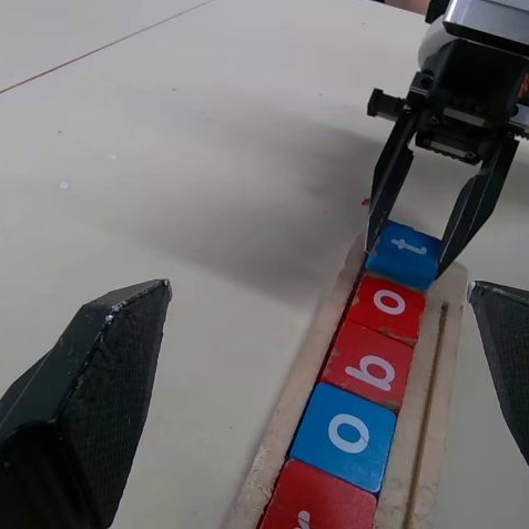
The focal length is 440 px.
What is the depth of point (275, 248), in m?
0.224
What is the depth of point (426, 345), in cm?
19.1
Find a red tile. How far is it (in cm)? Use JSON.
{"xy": [316, 505], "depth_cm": 13.4}
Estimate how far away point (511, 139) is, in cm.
19.8
